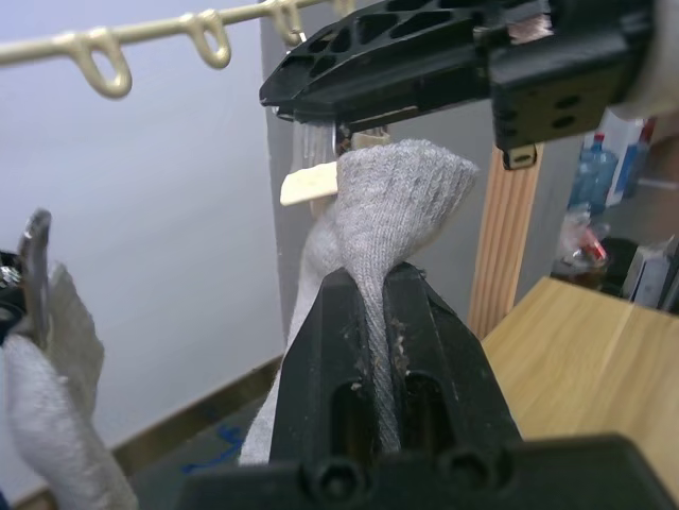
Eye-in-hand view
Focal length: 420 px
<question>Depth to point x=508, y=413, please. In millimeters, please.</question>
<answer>Roughly 60 millimeters.</answer>
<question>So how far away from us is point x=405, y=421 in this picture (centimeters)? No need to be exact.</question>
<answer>Roughly 7 centimeters.</answer>
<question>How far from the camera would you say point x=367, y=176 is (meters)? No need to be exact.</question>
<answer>Roughly 0.09 meters.</answer>
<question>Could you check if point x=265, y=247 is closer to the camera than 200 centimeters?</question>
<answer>Yes.</answer>
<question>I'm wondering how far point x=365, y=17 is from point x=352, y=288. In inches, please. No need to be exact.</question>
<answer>Roughly 3 inches.</answer>
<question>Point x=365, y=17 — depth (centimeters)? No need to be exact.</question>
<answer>Roughly 12 centimeters.</answer>
